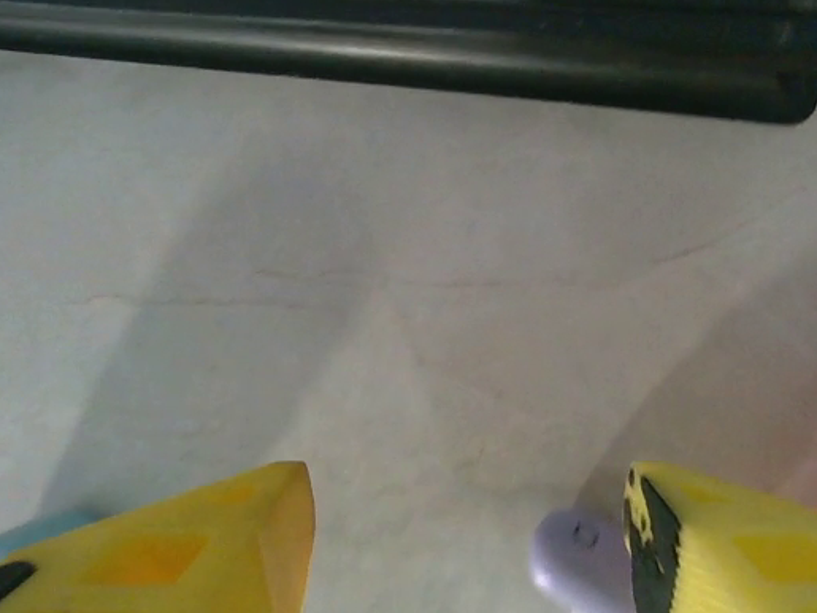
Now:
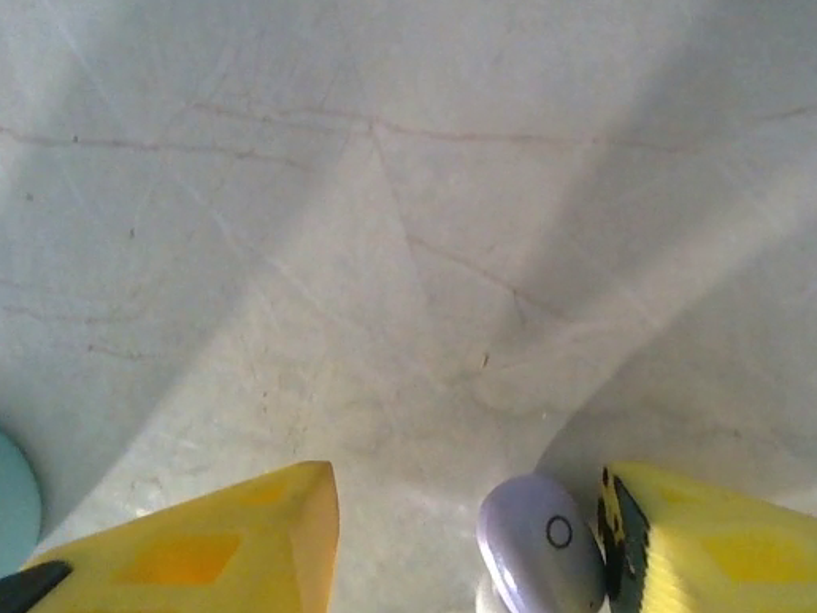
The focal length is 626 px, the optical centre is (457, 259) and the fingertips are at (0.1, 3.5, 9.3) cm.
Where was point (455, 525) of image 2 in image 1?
[469, 589]
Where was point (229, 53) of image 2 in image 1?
[282, 234]
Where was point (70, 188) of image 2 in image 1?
[168, 336]
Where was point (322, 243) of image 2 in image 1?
[354, 367]
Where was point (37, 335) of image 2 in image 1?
[143, 449]
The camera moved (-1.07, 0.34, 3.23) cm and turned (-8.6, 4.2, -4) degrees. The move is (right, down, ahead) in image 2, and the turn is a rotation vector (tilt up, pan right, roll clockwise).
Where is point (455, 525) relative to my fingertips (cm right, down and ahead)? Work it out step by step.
Same point in image 1: (469, 589)
Lens distortion: small
Without the rotation = (469, 589) rotated by (8.6, -4.2, 4) degrees = (405, 476)
Parallax in x = 405 - 455 = -50 px
Pixels from centre = 405 - 457 = -52 px
Depth = (focal length * move right - pixels from centre * move ahead) / parallax = (626 * (-1.07) - (-52) * 3.23) / (-50) = (-669.82 - (-167.96)) / (-50) = -501.86 / (-50) = 10.0 cm
Right of the camera = (x - centre x) * depth / focal length = (455 - 457) * 10.0 / 626 = 0.0 cm
Down from the camera = (y - centre y) * depth / focal length = (525 - 259) * 10.0 / 626 = 4.2 cm
Offset = (right, down, depth) - fingertips = (0.0, 4.2, 10.0) - (0.1, 3.5, 9.3) = (-0.1, 0.7, 0.7) cm
Between the fingers? maybe
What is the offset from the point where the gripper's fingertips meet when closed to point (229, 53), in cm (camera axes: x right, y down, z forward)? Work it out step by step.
Same point in image 1: (282, 234)
Lens distortion: small
Without the rotation = (282, 234) rotated by (8.6, -4.2, 4) degrees = (233, 122)
Parallax in y = 122 - 53 = 69 px
Pixels from centre = 122 - 259 = -137 px
Depth = (focal length * move down - pixels from centre * move ahead) / parallax = (626 * 0.34 - (-137) * 3.23) / 69 = (212.84 - (-442.51)) / 69 = 655.35 / 69 = 9.5 cm
Right of the camera = (x - centre x) * depth / focal length = (229 - 457) * 9.5 / 626 = -3.5 cm
Down from the camera = (y - centre y) * depth / focal length = (53 - 259) * 9.5 / 626 = -3.1 cm
Offset = (right, down, depth) - fingertips = (-3.5, -3.1, 9.5) - (0.1, 3.5, 9.3) = (-3.6, -6.6, 0.2) cm
Between the fingers? no
